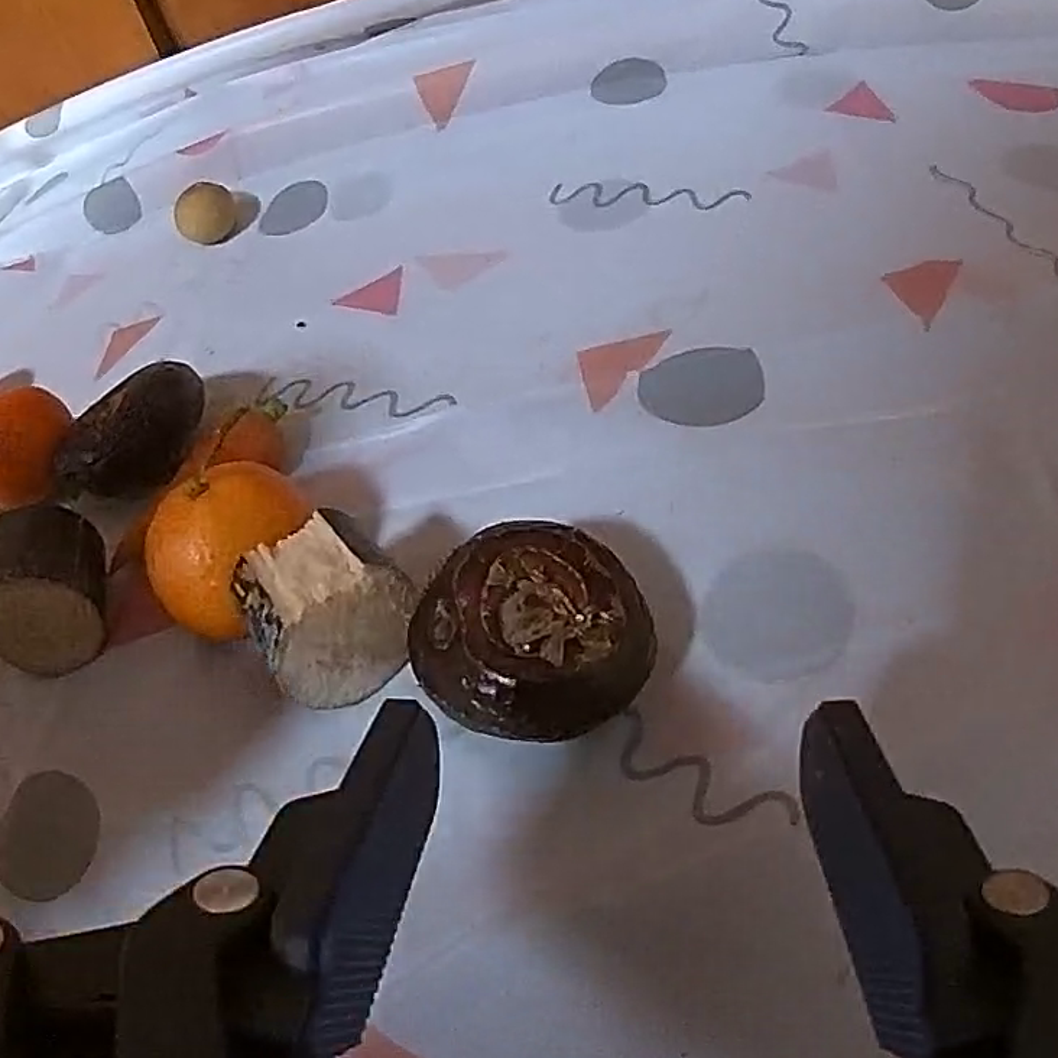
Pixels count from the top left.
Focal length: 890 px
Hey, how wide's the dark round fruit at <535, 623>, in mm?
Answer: 42
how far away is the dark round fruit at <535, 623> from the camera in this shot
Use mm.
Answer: 149
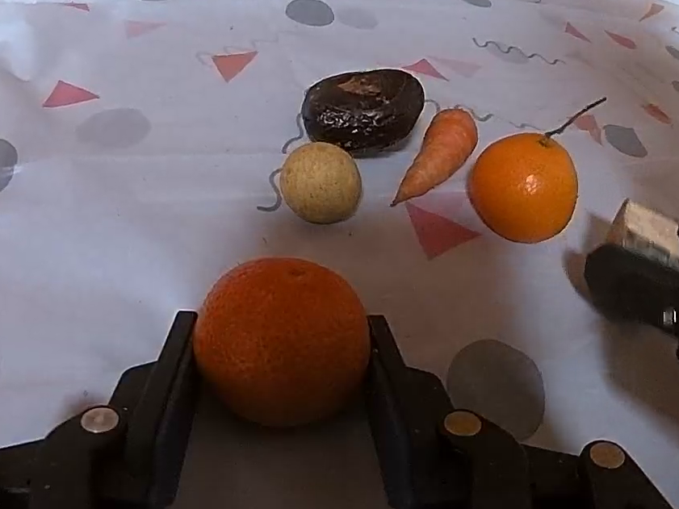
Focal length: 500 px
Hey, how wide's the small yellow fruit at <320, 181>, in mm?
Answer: 26
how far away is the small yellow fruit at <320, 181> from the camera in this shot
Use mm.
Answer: 151
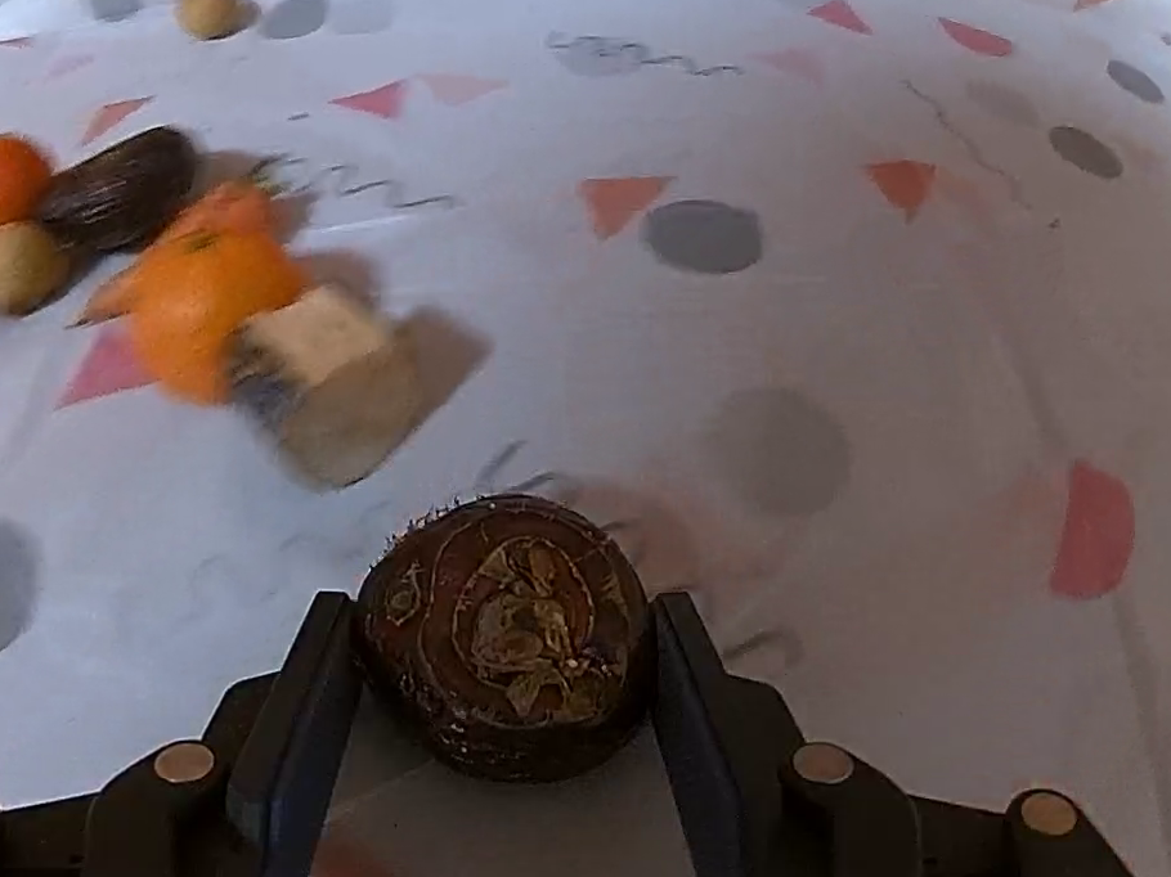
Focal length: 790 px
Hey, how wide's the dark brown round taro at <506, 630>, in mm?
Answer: 43
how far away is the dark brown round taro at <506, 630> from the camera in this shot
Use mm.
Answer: 103
